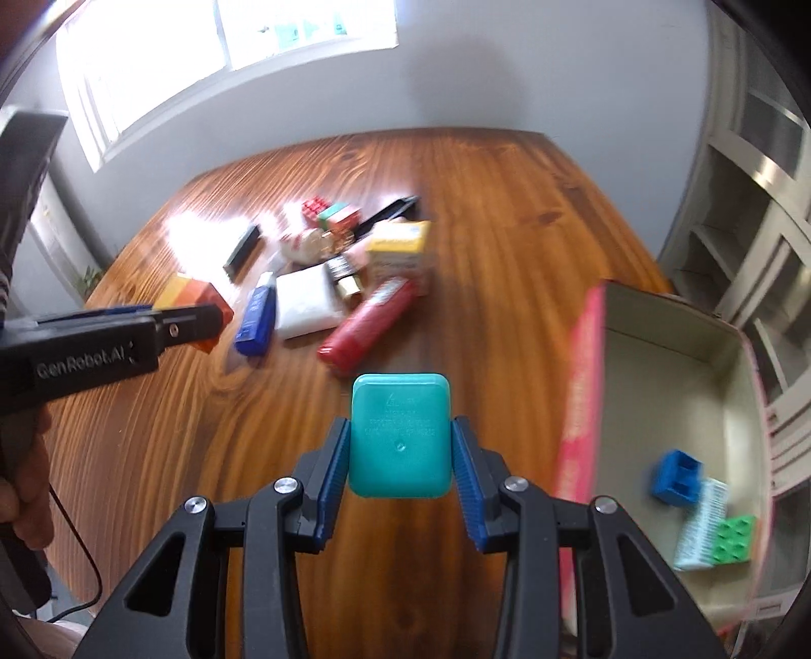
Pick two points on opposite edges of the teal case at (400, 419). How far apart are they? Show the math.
Physical size ≈ 4.8 cm
Endpoints: (400, 373), (400, 498)
Apparent size = 498 - 373 = 125 px
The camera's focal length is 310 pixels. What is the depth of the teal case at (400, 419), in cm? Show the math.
Distance from the camera = focal length × physical size / apparent size = 310 × 4.8 / 125 = 11.9 cm
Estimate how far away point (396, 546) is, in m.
0.161
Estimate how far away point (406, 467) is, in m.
0.105
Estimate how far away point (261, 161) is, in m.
0.606
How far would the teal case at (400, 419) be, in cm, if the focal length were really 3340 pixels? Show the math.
Distance from the camera = focal length × physical size / apparent size = 3340 × 4.8 / 125 = 128.3 cm
